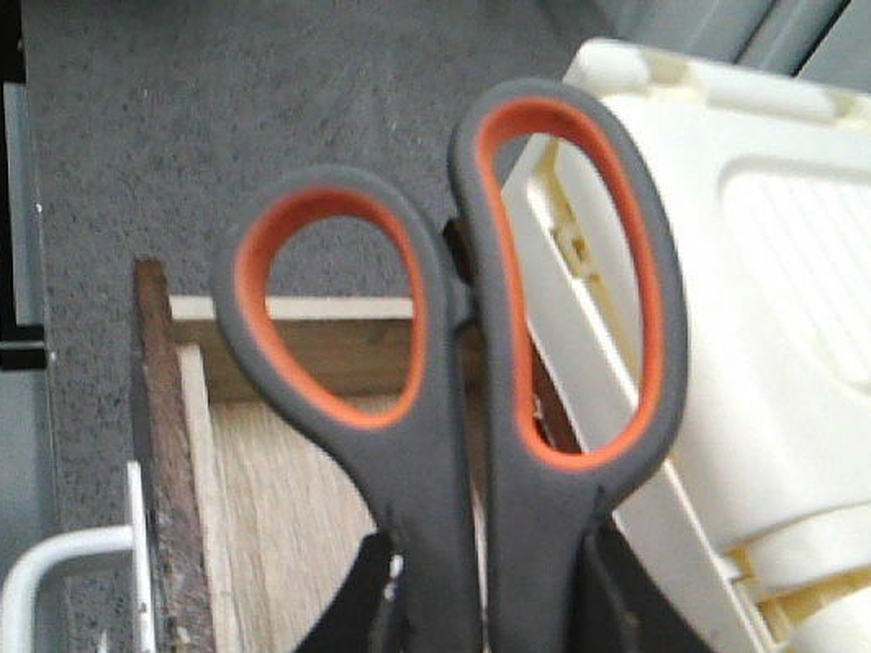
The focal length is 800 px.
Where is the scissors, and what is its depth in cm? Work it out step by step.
Position in the image: (403, 454)
Endpoints: (355, 484), (685, 320)
Size in pixels = √((685 - 355)² + (484 - 320)²) = 369 px
True size ≈ 5.4 cm
Depth = focal length · true size / size in pixels = 800 · 5.4 / 369 = 11.7 cm
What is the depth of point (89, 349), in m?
0.45
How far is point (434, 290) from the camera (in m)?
0.11
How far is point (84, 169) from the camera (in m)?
0.53
